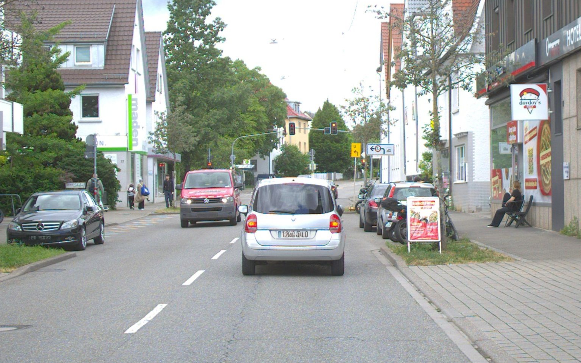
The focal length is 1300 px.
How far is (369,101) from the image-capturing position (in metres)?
58.5

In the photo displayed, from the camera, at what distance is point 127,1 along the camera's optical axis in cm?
7473

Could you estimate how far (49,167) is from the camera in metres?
63.4

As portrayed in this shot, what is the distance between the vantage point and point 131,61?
71360mm

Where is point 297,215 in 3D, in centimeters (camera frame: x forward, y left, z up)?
(1986, -11, -52)

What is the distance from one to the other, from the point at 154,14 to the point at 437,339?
65.7 metres

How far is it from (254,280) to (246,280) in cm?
13

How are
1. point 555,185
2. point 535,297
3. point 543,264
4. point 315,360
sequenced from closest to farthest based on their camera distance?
point 315,360, point 535,297, point 543,264, point 555,185

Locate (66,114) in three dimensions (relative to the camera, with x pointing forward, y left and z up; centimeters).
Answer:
(6486, 1118, 334)

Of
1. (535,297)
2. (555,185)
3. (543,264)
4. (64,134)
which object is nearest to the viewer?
(535,297)

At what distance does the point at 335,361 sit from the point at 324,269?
9.45 metres

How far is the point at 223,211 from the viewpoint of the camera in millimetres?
43298

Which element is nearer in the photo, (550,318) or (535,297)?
(550,318)

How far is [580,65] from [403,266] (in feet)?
28.9

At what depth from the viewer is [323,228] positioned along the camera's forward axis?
19920 millimetres

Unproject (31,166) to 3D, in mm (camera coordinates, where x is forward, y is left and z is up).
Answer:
(58010, 11565, 654)

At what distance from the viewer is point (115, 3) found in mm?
74492

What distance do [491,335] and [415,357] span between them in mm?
1615

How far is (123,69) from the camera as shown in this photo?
7100 centimetres

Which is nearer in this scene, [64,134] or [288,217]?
[288,217]

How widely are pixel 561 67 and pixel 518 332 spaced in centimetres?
2028

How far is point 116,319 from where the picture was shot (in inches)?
581

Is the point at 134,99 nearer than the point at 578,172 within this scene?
No
